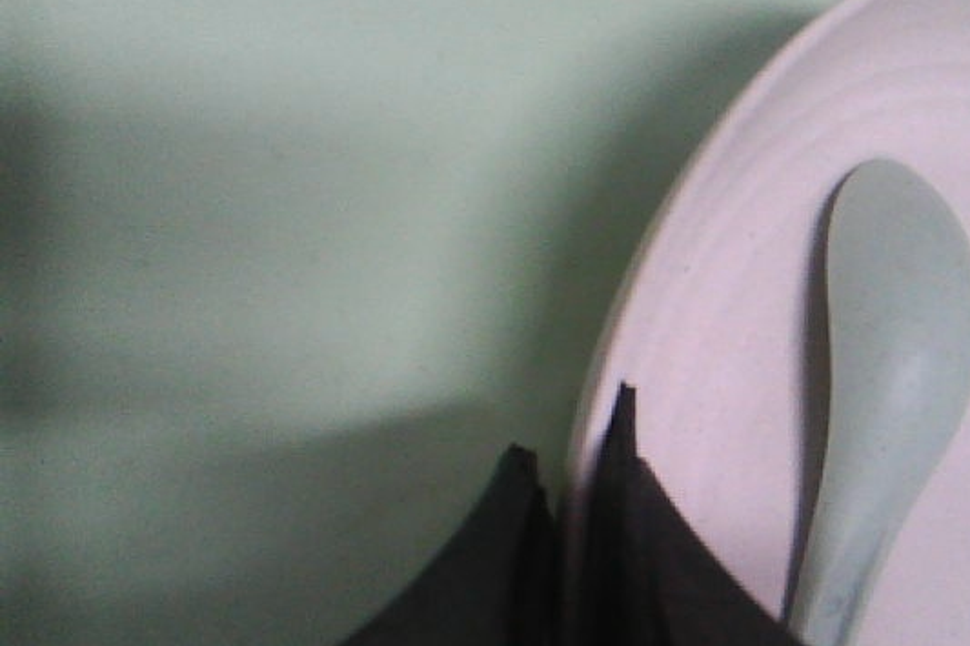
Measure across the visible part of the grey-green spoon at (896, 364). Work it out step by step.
Actual size ≈ 8.6 cm
Edges: (873, 589), (916, 173)
Size in the image = √((916 − 873)² + (589 − 173)²) = 418 px
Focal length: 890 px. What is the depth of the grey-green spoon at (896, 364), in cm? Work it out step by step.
Distance = focal length × actual size ÷ size in the image = 890 × 8.6 ÷ 418 = 18.3 cm
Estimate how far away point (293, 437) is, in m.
0.13
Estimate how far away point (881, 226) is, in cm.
18.0
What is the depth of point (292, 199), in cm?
14.0
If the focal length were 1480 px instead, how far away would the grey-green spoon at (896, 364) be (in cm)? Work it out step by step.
Distance = focal length × actual size ÷ size in the image = 1480 × 8.6 ÷ 418 = 30.4 cm
